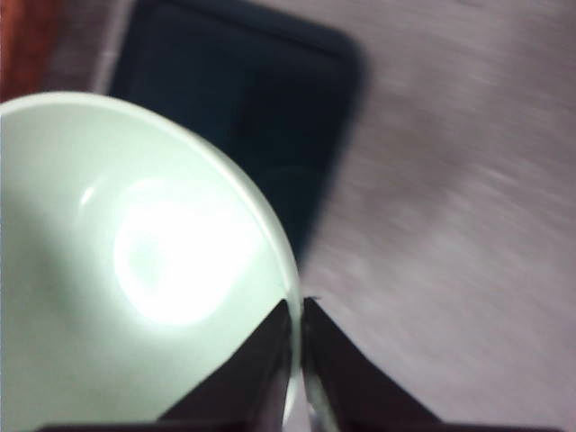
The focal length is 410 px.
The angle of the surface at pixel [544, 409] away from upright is 90 deg.
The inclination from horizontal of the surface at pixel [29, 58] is 73 deg.
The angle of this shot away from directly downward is 12 deg.
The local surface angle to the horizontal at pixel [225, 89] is 1 deg.
